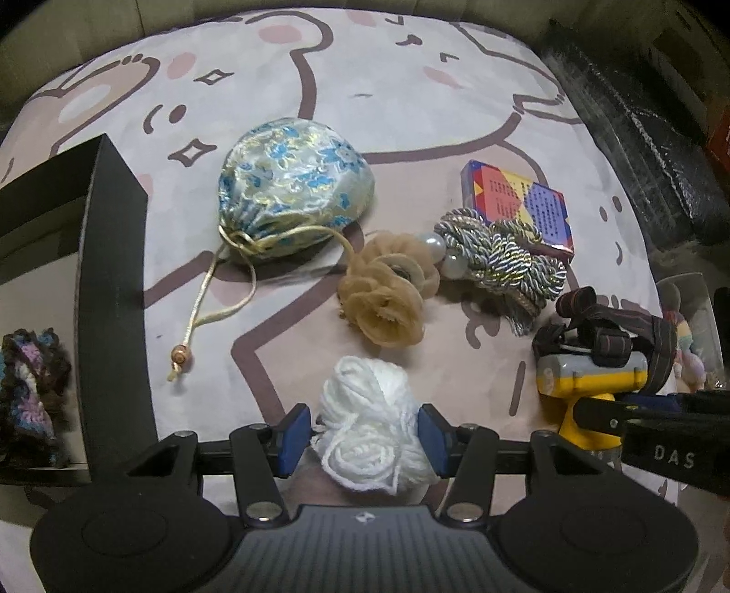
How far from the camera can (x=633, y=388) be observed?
155 mm

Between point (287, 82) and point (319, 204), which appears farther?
point (287, 82)

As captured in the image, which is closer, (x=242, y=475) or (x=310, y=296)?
(x=242, y=475)

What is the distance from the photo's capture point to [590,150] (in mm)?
284

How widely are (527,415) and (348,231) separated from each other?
157 millimetres

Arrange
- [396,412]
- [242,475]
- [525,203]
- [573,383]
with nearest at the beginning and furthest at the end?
[242,475]
[396,412]
[573,383]
[525,203]

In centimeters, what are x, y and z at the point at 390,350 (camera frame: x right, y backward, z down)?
(1.3, -18.1, 1.8)

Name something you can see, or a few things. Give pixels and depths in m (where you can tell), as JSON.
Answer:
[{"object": "tan gauze flower", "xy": [383, 297], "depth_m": 0.150}, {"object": "black bag", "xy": [639, 137]}, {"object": "blue-flowered brocade pouch", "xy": [292, 196], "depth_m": 0.156}, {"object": "white yarn ball", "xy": [370, 424], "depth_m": 0.121}, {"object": "cartoon-print sheet", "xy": [411, 91], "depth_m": 0.236}, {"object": "open black box", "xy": [114, 274], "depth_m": 0.132}]

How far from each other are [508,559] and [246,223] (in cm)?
16.5

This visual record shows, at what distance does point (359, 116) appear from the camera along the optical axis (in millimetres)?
214

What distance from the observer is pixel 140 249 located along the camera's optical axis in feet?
0.540

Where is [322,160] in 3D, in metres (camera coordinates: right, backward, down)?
(-0.023, -0.168, -0.084)

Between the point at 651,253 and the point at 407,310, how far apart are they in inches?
12.35

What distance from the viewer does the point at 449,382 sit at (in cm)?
18.3

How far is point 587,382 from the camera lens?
15.5 centimetres

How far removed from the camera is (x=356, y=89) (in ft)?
0.729

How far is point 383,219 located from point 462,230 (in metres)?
0.048

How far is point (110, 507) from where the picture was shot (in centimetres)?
4.6
